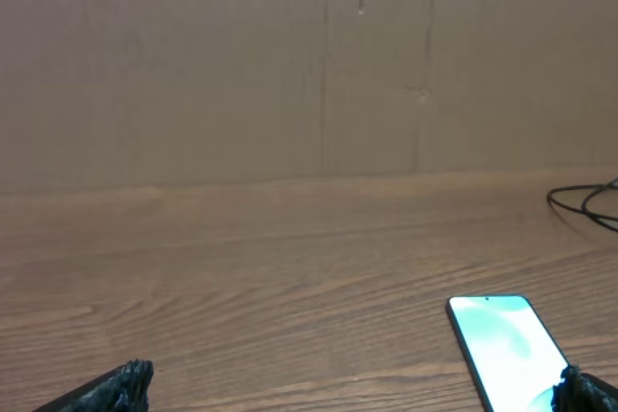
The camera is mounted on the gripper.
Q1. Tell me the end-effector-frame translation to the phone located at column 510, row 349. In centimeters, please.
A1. Right 11.7 cm; down 15.2 cm; forward 19.1 cm.

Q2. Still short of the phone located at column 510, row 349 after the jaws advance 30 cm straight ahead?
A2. No.

